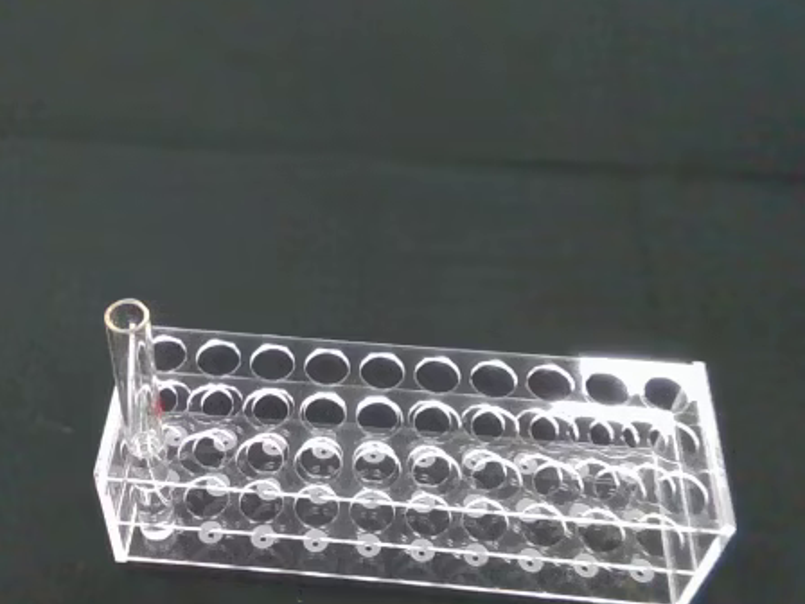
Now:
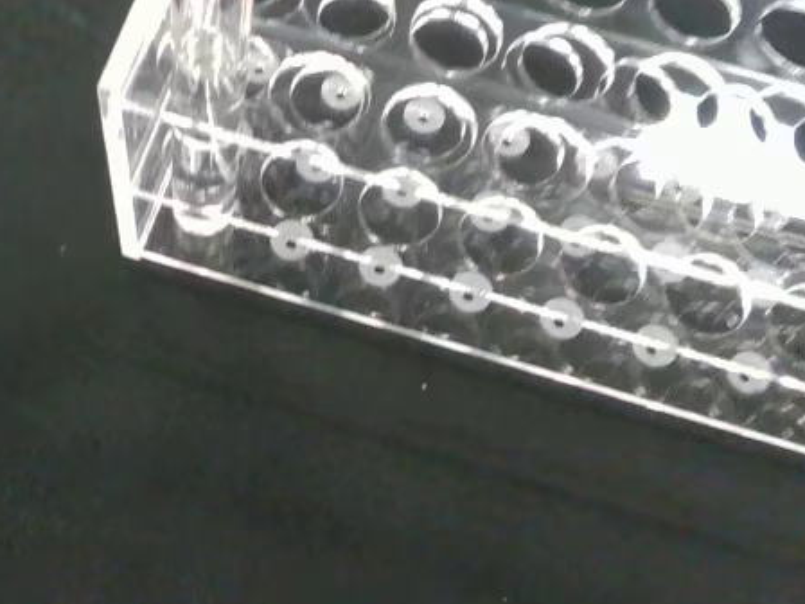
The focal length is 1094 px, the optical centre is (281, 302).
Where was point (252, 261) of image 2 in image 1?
[191, 549]
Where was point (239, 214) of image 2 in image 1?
[179, 523]
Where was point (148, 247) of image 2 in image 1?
[130, 553]
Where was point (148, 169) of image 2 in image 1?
[123, 508]
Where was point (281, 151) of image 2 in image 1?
[192, 485]
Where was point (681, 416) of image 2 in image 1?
[449, 587]
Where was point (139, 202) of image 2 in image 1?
[121, 527]
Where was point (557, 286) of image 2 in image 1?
[354, 526]
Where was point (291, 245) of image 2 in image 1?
[211, 535]
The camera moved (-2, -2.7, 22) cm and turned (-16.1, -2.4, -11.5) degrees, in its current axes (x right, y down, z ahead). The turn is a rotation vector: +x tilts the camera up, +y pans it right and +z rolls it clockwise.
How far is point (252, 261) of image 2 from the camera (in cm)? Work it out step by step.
Same point in image 1: (191, 549)
Lens distortion: small
With the camera's turn undone = (191, 549) rotated by (16.1, 2.4, 11.5) degrees = (223, 221)
Parallax in y = 221 − 261 = -40 px
Pixels from centre = 221 − 302 = -81 px
Depth = (focal length × move down − pixels from centre × move ahead) / parallax = (1094 × (-2.7) − (-81) × 22) / (-40) = (-2953.8 − (-1782)) / (-40) = -1171.8 / (-40) = 29.3 cm
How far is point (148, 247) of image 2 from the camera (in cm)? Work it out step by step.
Same point in image 1: (130, 553)
Lens distortion: small
With the camera's turn undone = (130, 553) rotated by (16.1, 2.4, 11.5) degrees = (164, 213)
Parallax in y = 213 − 247 = -34 px
Pixels from centre = 213 − 302 = -89 px
Depth = (focal length × move down − pixels from centre × move ahead) / parallax = (1094 × (-2.7) − (-89) × 22) / (-34) = (-2953.8 − (-1958)) / (-34) = -995.8 / (-34) = 29.3 cm
